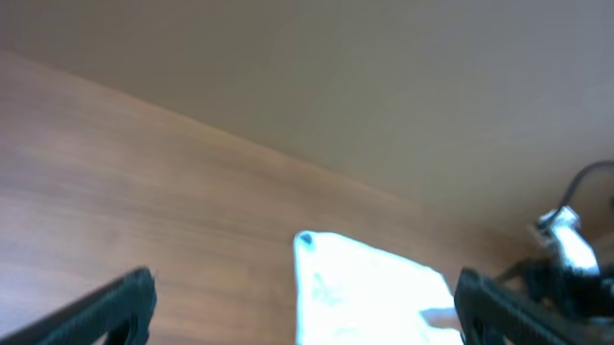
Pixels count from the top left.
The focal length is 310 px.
In the tool frame, what's the up-or-down component of the offset to the cloth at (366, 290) from the tool axis? Tell me briefly. Answer: Offset is 30.0 cm down.
find the forward offset of the cloth from the fingertips along the tool axis
Tell me briefly. Answer: The cloth: 27.9 cm.
By how much, and which way, is the cloth off to the side of the gripper? Tell me briefly. Answer: 8.9 cm to the right or so.
